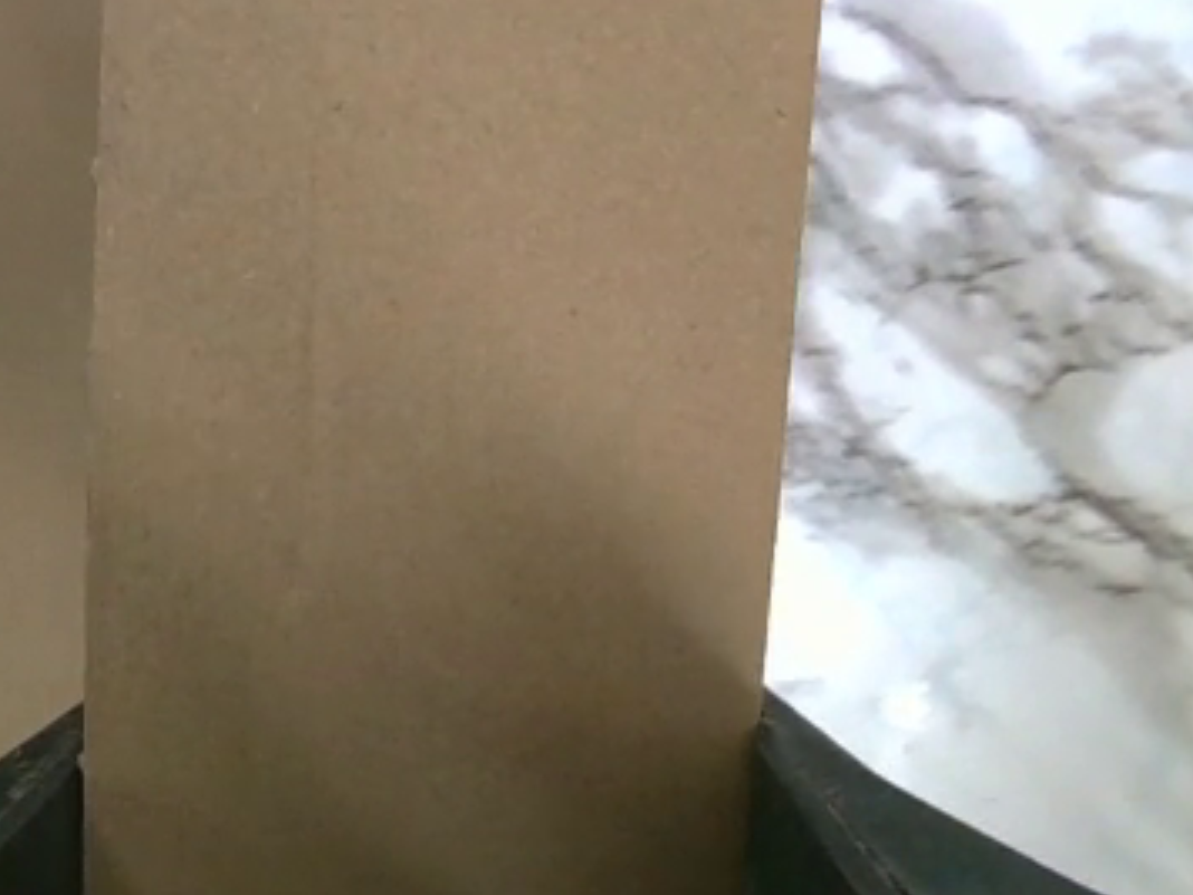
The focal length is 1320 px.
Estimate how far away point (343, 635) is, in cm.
11.0
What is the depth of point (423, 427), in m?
0.11
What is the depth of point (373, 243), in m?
0.11
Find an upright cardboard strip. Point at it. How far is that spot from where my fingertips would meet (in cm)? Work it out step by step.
Where the fingertips would meet: pixel (427, 701), depth ~ 14.9 cm
Upright cardboard strip: pixel (440, 219), depth ~ 10.6 cm
Ahead = object depth - fingertip depth = 10.6 - 14.9 = -4.3 cm
Right of the fingertips ~ 0.3 cm
Down from the fingertips ~ -4.4 cm
Straight-line distance = sqrt(ahead**2 + right**2 + down**2) = sqrt((-4.3)**2 + 0.3**2 + (-4.4)**2) = 6.2 cm
